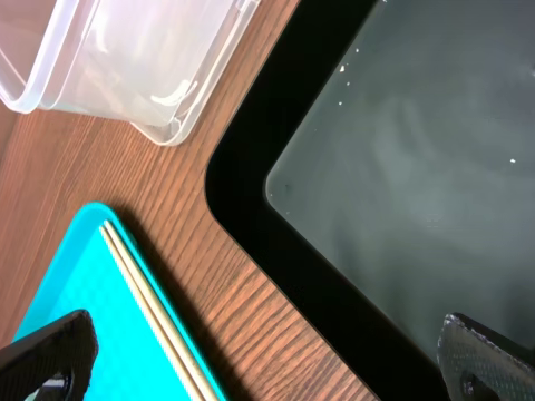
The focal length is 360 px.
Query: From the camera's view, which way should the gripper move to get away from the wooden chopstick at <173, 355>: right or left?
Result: right
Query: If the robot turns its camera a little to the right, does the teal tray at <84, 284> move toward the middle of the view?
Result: no
